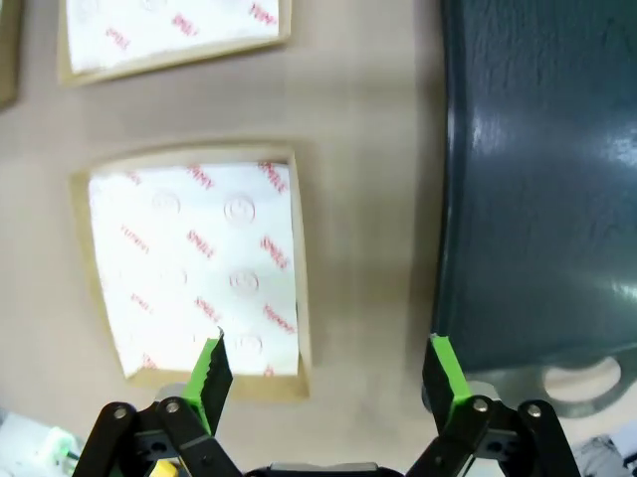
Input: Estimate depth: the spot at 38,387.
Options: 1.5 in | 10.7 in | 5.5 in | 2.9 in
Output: 10.7 in
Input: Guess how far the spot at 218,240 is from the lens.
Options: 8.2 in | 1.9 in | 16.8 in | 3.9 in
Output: 8.2 in
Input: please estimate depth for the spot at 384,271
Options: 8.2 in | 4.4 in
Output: 8.2 in
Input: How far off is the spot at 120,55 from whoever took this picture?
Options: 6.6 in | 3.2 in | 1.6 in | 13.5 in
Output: 6.6 in
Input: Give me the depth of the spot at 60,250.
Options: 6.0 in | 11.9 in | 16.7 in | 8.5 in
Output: 8.5 in
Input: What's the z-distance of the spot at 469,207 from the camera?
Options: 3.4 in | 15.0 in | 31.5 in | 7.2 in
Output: 7.2 in
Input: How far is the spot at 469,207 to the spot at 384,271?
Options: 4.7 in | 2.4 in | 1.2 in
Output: 2.4 in
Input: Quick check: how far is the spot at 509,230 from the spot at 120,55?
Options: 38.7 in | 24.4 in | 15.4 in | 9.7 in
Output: 9.7 in
